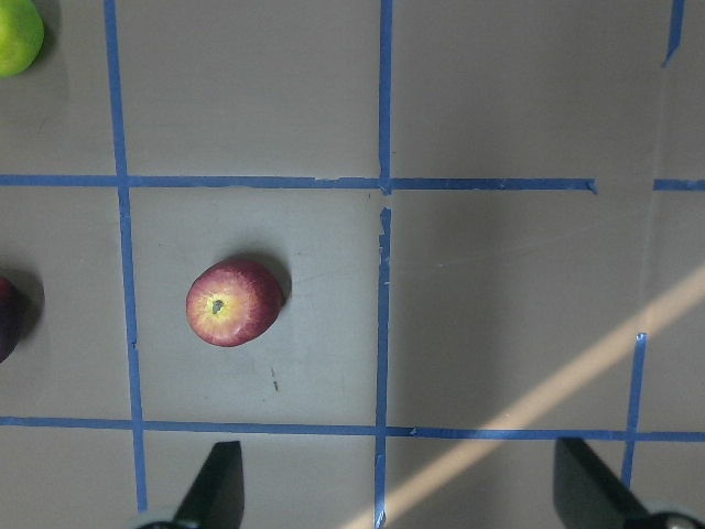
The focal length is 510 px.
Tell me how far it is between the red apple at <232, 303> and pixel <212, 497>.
31.3 cm.

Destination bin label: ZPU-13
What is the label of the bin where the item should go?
ZPU-13

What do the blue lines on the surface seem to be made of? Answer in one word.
Tape

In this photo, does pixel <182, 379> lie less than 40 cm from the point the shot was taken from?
No.

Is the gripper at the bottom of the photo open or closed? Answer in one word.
Open

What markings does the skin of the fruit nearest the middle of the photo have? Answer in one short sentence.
Its red skin has a yellowish patch around the stem.

